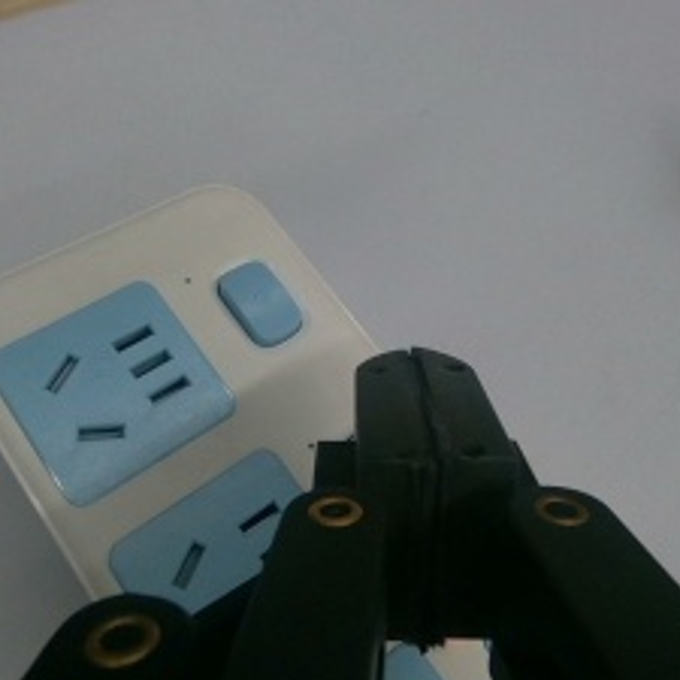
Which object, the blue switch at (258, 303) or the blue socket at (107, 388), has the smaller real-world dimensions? The blue switch
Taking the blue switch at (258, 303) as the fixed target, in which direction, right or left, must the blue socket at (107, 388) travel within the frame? Right
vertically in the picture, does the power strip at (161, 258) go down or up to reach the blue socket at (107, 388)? Down
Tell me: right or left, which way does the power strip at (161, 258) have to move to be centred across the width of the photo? Right
